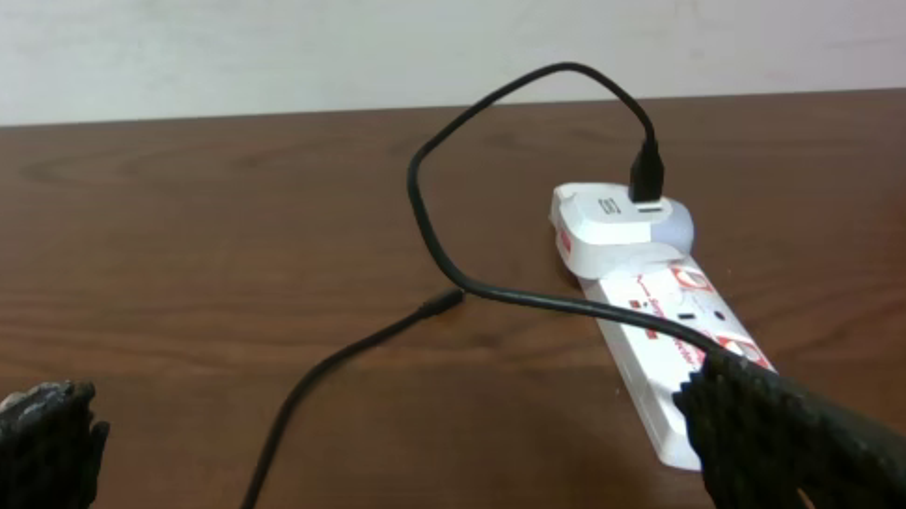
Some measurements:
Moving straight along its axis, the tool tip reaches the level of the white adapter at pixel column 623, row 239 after 219 mm.
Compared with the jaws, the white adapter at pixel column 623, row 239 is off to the right.
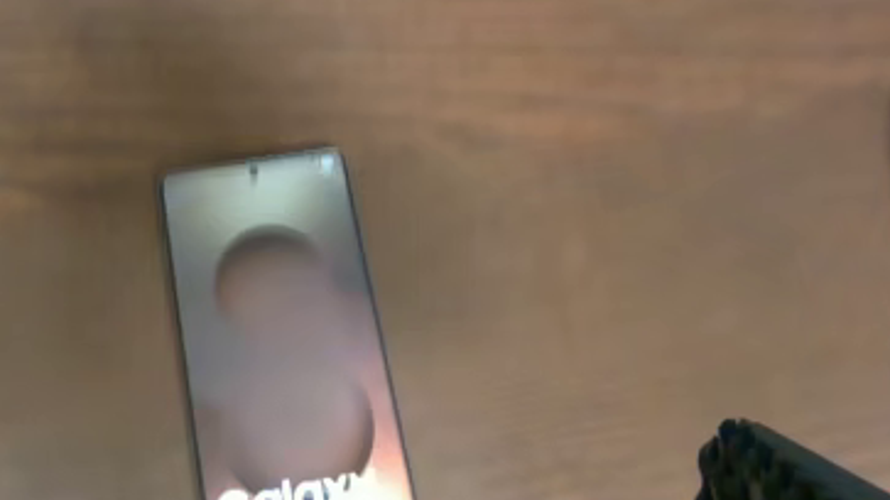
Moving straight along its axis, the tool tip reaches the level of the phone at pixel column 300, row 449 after 149 mm.
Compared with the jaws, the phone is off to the left.
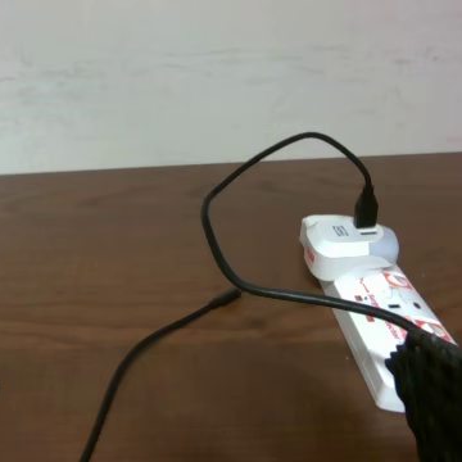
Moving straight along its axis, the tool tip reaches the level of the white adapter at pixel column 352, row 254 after 219 mm.
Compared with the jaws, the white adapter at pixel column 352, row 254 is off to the right.
